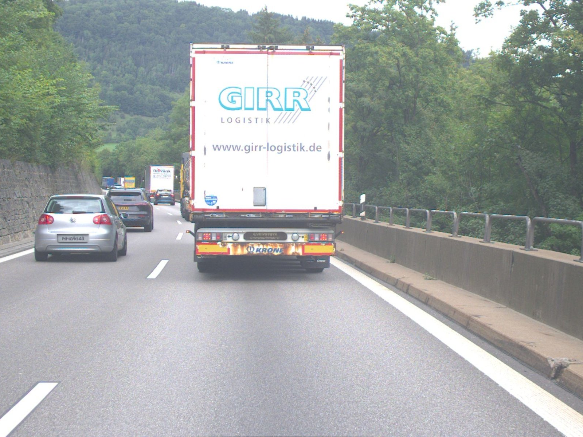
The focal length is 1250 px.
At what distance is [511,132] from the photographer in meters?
37.5

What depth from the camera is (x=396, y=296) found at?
18111 millimetres

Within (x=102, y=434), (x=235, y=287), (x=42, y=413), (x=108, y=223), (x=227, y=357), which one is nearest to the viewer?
(x=102, y=434)

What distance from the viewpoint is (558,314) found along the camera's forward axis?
43.4ft

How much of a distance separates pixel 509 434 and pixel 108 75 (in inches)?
1920

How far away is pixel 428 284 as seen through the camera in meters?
18.7

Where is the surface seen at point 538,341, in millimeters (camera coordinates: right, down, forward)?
(2327, 1147, 11794)

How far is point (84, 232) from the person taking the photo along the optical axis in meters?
25.4

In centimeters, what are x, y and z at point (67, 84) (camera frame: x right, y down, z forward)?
(-757, -448, 4197)

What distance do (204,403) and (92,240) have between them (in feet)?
54.2

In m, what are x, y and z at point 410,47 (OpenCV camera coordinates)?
(4.94, -7.03, 51.86)

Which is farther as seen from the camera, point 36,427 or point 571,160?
point 571,160

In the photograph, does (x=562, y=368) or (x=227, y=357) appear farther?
(x=227, y=357)

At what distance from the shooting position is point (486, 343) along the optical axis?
491 inches

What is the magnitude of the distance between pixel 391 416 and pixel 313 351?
11.0 feet

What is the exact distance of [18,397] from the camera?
9204mm

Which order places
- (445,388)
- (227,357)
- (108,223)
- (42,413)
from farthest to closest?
1. (108,223)
2. (227,357)
3. (445,388)
4. (42,413)

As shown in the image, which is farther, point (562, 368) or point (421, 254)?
point (421, 254)

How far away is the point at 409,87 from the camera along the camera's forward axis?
175ft

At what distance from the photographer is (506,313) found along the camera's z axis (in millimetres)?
14329

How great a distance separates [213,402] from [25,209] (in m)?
28.3

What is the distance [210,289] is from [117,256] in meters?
6.81

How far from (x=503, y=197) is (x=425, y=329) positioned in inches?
1069
